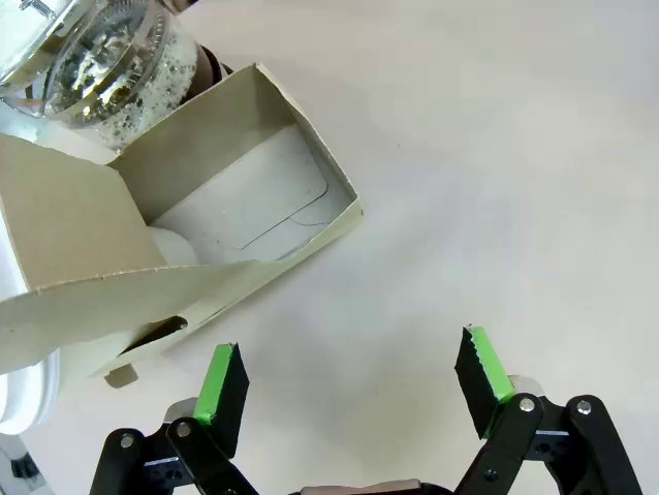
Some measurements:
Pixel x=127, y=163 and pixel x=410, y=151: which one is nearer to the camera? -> Pixel x=127, y=163
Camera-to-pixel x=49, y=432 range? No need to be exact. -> Approximately 27 centimeters
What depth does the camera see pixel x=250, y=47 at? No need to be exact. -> Approximately 26 centimeters
